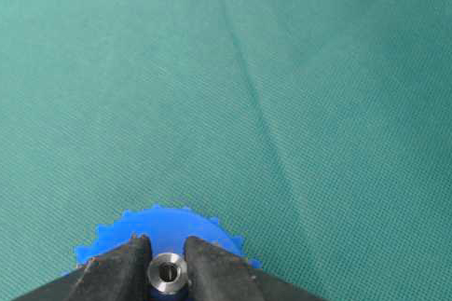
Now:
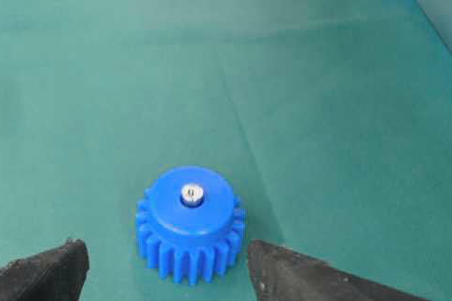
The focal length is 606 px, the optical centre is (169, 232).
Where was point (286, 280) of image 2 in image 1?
on the gripper
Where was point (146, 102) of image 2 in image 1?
[83, 41]
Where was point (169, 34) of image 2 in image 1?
out of view
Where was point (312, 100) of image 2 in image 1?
[371, 32]
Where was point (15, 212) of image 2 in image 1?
out of view
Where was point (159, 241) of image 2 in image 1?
out of view
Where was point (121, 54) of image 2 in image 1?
out of view
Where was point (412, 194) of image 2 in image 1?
out of view
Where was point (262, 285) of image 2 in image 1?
on the gripper
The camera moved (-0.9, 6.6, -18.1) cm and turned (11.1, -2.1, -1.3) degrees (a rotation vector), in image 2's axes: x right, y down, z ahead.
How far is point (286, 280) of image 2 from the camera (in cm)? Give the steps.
Match in image 1: it moves with the camera, so can't triangulate
Estimated depth: about 12.2 cm
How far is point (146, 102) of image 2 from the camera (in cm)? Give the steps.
Match in image 1: (83, 41)
Lens distortion: small
Corrected for the turn = (83, 41) rotated by (-11.1, 2.1, 1.3) degrees = (111, 163)
Shift in y = 163 - 102 = 61 px
Pixels from centre = 163 - 232 = -69 px
Depth = (focal length * move down - pixels from centre * move ahead) / shift = (606 * 6.6 - (-69) * (-18.1)) / 61 = (3999.6 - 1248.9) / 61 = 2750.7 / 61 = 45.1 cm
